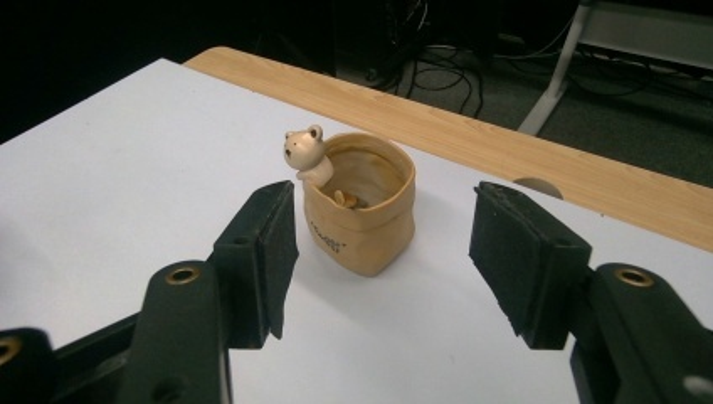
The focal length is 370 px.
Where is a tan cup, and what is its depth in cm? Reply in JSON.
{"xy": [362, 233], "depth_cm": 23.0}
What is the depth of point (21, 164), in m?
0.407
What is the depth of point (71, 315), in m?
0.275
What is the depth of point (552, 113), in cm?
148.6
